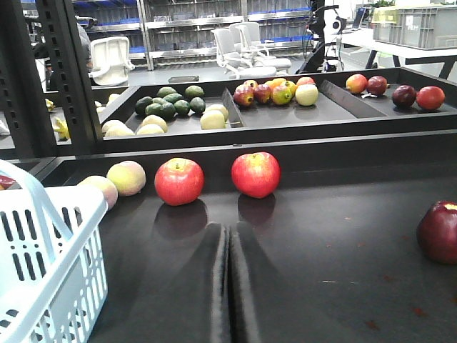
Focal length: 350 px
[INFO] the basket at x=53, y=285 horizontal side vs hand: left
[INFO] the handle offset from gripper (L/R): left by 16.4 cm
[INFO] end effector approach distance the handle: 17.4 cm
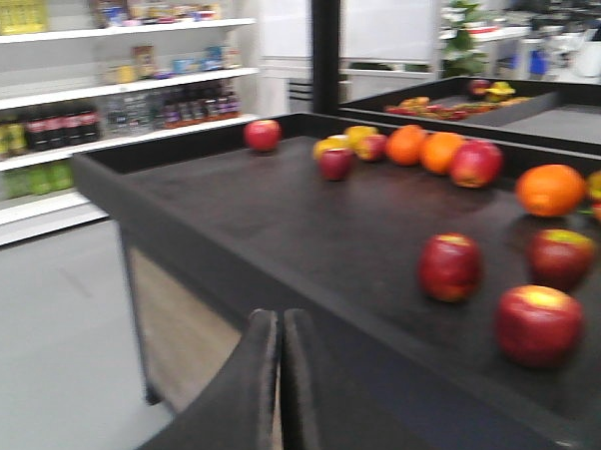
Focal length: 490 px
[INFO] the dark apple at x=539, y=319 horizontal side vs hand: right
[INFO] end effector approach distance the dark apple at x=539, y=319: 29.8 cm
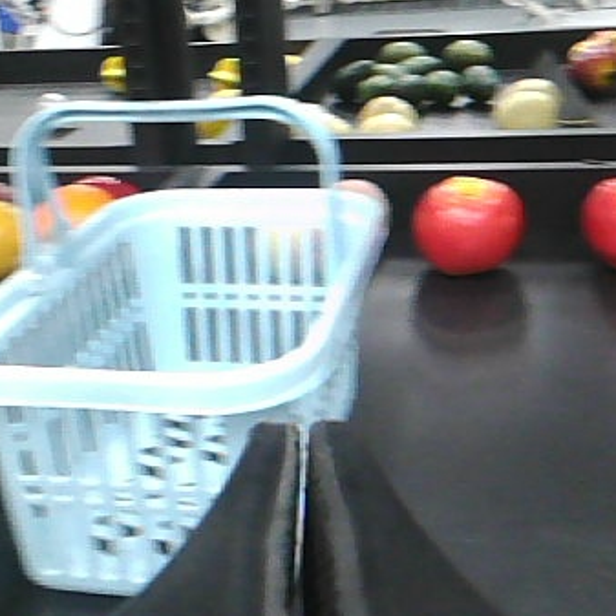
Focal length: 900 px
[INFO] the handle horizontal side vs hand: left
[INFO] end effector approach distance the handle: 39.7 cm
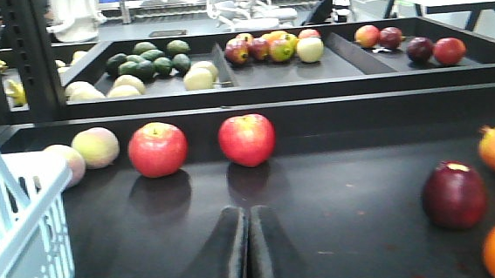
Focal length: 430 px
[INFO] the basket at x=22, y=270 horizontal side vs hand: left
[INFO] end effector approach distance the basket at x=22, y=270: 21.3 cm
